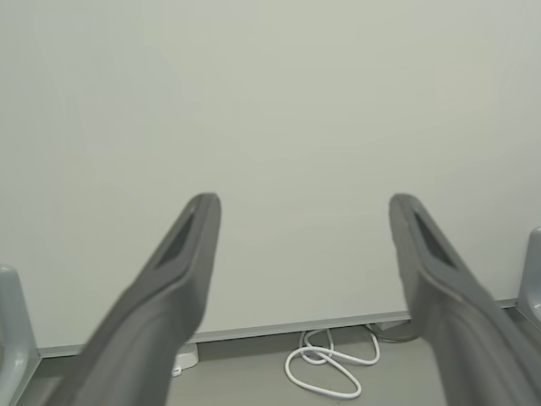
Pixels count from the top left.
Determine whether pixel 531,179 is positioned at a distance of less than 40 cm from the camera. No
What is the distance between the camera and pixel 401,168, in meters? About 0.749 m
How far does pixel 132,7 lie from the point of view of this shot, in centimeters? About 62.4 cm
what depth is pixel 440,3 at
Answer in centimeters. About 64.5 cm
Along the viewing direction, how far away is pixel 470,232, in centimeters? About 80.9 cm
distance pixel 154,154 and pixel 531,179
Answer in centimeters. About 66.8 cm
